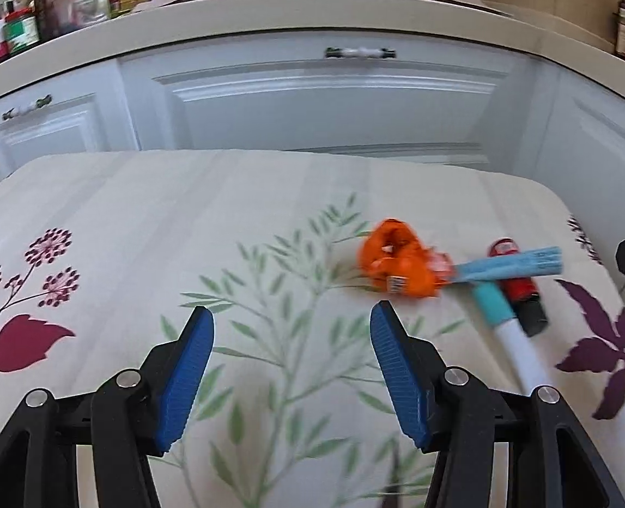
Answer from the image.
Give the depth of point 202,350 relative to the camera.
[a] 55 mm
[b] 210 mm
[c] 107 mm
[c]
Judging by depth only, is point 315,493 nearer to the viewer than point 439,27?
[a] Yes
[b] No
[a]
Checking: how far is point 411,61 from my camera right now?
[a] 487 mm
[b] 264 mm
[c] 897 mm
[a]
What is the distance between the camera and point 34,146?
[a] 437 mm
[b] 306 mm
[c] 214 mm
[a]
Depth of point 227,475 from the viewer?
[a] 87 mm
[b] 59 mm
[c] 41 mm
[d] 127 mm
[d]
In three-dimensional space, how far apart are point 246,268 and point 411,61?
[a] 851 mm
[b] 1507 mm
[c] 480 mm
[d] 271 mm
[c]
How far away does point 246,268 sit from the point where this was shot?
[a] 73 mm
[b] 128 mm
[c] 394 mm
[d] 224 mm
[d]
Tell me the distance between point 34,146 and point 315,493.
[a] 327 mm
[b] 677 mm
[b]
